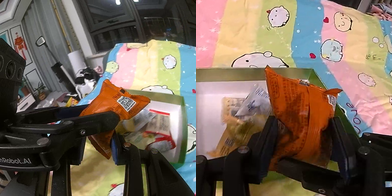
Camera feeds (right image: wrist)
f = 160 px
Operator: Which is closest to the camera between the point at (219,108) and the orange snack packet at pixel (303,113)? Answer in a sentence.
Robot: Of the orange snack packet at pixel (303,113) and the point at (219,108), the one nearer the lens is the orange snack packet at pixel (303,113).
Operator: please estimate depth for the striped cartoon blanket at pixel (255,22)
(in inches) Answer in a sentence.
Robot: From the viewpoint of this photo, the striped cartoon blanket at pixel (255,22) is 16.8 in away.
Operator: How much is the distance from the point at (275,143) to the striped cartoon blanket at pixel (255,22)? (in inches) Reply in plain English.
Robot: Straight-line distance, the point at (275,143) to the striped cartoon blanket at pixel (255,22): 16.8 in.
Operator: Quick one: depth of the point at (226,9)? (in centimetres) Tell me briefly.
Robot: The point at (226,9) sits 37.7 cm from the camera.
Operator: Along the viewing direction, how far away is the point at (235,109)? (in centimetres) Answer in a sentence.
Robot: Measured from the camera, the point at (235,109) is 27.7 cm away.
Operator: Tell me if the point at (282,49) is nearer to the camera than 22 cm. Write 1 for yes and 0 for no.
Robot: 0
